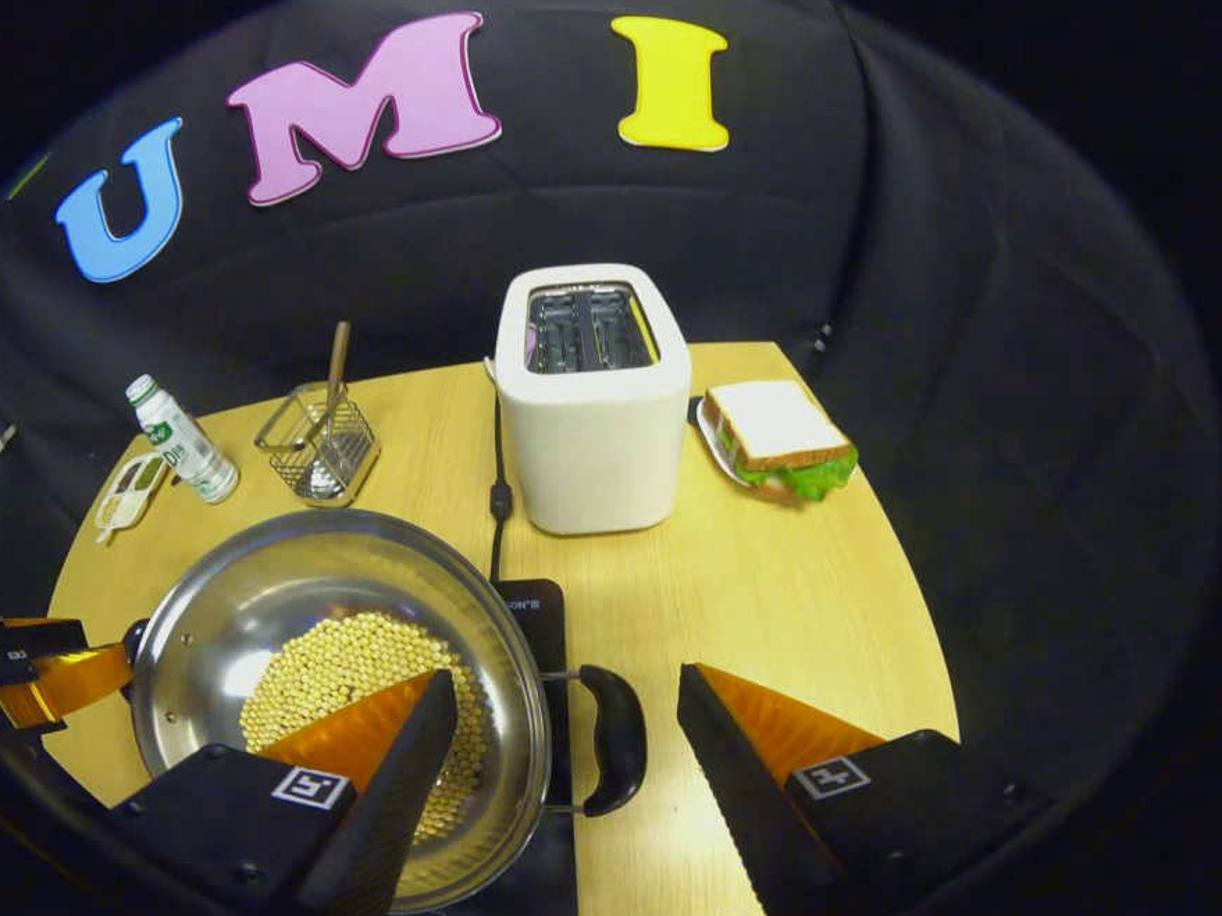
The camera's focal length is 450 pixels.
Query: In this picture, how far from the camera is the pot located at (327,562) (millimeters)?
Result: 258
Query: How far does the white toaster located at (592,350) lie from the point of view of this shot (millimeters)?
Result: 282
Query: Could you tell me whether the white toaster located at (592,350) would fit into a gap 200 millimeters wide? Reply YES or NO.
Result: YES
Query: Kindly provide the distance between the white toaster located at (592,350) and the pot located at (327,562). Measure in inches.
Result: 9.2
